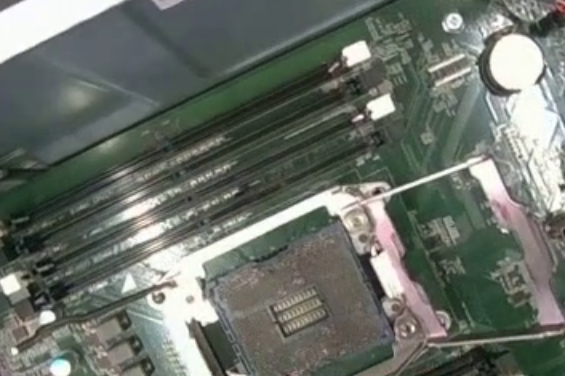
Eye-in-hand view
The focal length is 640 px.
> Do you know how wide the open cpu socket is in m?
0.056
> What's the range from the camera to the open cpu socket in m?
0.247
